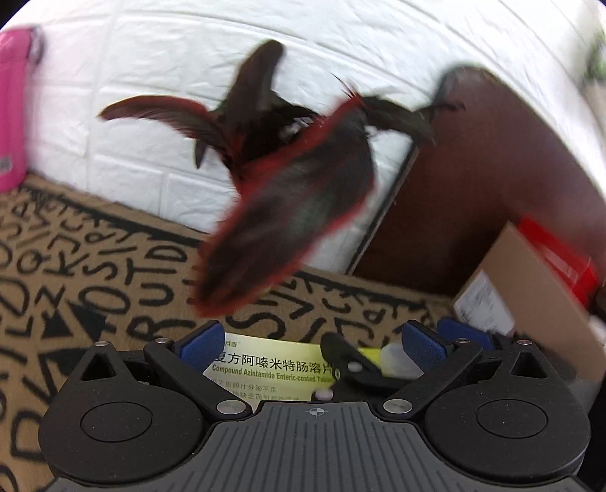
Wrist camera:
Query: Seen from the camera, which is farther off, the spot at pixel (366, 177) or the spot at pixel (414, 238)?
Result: spot at pixel (414, 238)
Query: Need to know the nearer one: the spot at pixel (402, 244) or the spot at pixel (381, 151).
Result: spot at pixel (381, 151)
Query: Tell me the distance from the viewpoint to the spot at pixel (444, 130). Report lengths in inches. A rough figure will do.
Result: 9
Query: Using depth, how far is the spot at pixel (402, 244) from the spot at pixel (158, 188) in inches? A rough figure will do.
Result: 10
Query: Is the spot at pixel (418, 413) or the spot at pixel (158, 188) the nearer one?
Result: spot at pixel (418, 413)
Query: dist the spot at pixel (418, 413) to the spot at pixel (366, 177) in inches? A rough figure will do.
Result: 2
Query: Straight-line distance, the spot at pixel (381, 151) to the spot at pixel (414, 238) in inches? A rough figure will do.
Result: 4
